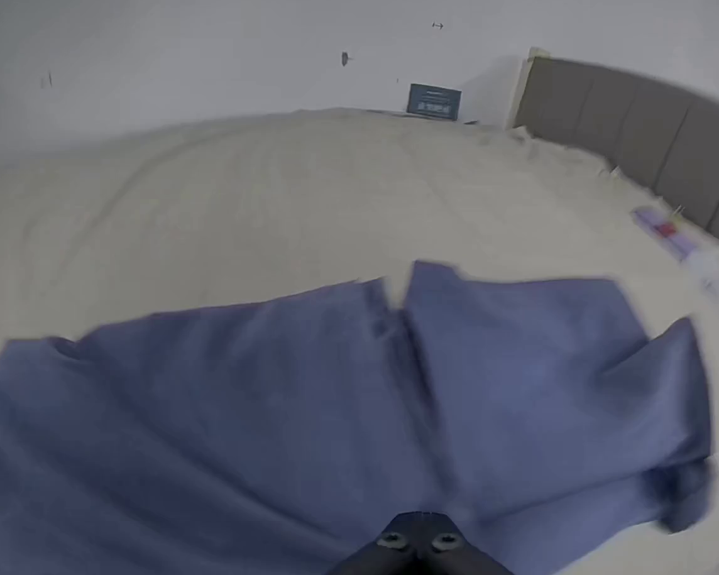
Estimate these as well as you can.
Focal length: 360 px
Is point (430, 90) farther from the camera than point (282, 165), or is it the other way around? Reply in plain English.

Point (430, 90) is farther.

Is it point (290, 252) or point (132, 385) that's farther from the camera? Reply in plain English.

Point (290, 252) is further.

depth of point (249, 554)
A rough figure will do. Reply in plain English.

Approximately 4 in.

What distance separates point (239, 123) from the camera? A rough figure will do. Reply in plain English.

The depth is 28 in.

